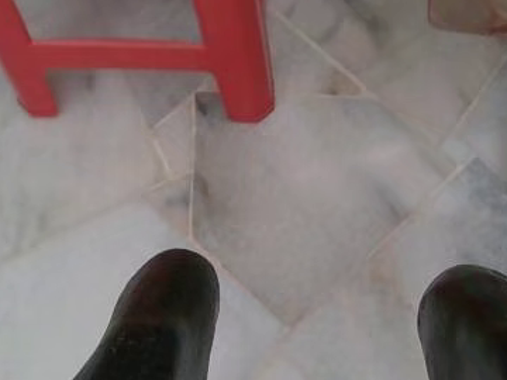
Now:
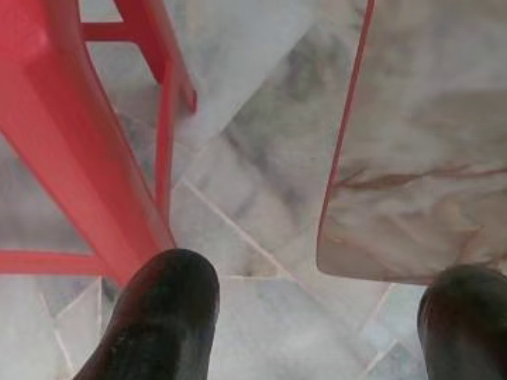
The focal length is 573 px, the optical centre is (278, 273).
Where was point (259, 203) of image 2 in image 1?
[344, 29]
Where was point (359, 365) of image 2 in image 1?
[438, 176]
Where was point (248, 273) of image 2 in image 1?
[333, 92]
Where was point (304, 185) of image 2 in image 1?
[387, 14]
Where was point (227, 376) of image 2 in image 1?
[315, 181]
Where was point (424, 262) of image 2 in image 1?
out of view
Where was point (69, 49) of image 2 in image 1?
out of view
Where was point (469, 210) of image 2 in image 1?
out of view
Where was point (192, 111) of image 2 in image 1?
out of view
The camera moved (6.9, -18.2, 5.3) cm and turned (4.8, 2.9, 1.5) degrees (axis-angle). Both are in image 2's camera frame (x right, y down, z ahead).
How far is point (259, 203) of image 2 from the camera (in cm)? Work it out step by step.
Match in image 1: (344, 29)
Lens distortion: small
Without the rotation = (344, 29) rotated by (-4.8, -2.9, -1.5) degrees = (308, 84)
Parallax in y = 84 - 203 = -119 px
Pixels from centre = 84 - 273 = -189 px
Depth = (focal length * move down - pixels from centre * move ahead) / parallax = (573 * (-18.2) - (-189) * 5.3) / (-119) = (-10428.6 - (-1001.7)) / (-119) = -9426.9 / (-119) = 79.2 cm
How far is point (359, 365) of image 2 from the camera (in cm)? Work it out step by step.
Match in image 1: (438, 176)
Lens distortion: small
Without the rotation = (438, 176) rotated by (-4.8, -2.9, -1.5) degrees = (404, 222)
Parallax in y = 222 - 365 = -143 px
Pixels from centre = 222 - 273 = -51 px
Depth = (focal length * move down - pixels from centre * move ahead) / parallax = (573 * (-18.2) - (-51) * 5.3) / (-143) = (-10428.6 - (-270.3)) / (-143) = -10158.3 / (-143) = 71.0 cm
